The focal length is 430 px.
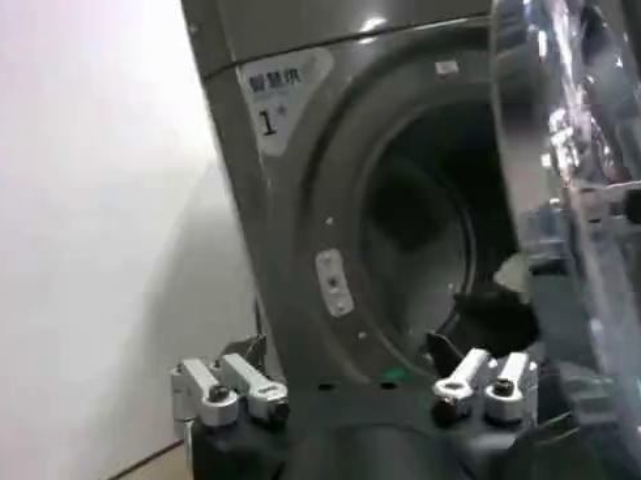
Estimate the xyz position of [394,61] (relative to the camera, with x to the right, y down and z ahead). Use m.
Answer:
(0.103, -0.246, 0.591)

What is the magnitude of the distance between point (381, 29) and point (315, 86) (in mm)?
130

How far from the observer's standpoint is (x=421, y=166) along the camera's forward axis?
25.10 inches

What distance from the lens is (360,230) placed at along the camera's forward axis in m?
0.591

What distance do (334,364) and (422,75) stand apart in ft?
1.367

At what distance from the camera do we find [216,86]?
57.9 centimetres

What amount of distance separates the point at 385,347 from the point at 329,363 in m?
0.082

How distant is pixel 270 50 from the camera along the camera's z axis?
56.8 centimetres

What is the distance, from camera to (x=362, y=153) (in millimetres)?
583

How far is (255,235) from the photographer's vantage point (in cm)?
57.0

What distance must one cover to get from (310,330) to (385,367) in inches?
4.60

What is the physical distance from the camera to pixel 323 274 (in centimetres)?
57.4

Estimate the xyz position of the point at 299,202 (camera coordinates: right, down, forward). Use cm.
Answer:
(-2.7, -4.8, 56.2)

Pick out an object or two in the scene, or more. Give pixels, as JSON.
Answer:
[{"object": "open drum", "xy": [435, 235]}]

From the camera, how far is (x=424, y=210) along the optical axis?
640mm
